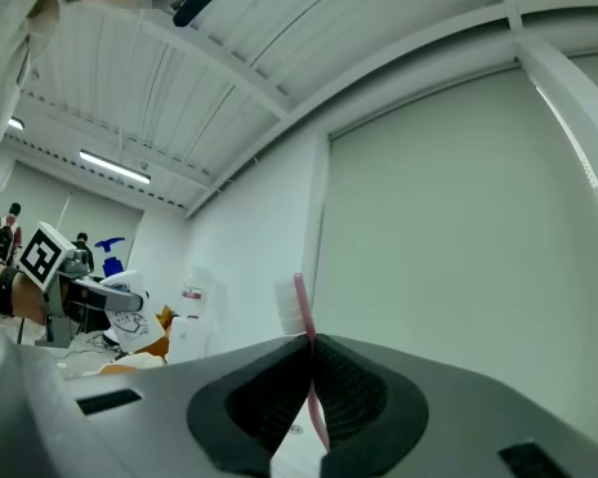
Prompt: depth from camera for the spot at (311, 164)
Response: Approx. 140 centimetres

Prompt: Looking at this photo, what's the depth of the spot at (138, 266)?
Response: Approx. 335 centimetres

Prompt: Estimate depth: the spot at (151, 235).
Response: Approx. 363 centimetres

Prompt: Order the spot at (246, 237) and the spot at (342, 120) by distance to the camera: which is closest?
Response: The spot at (342, 120)

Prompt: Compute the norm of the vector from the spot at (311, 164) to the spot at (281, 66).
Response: Approx. 90 centimetres

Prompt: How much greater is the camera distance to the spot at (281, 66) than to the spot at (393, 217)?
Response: Approx. 32 centimetres

